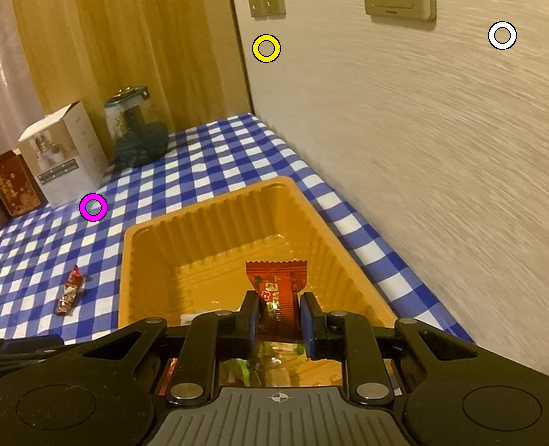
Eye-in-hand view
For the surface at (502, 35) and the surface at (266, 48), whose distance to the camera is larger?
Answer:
the surface at (266, 48)
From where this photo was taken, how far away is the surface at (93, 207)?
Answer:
0.565 meters
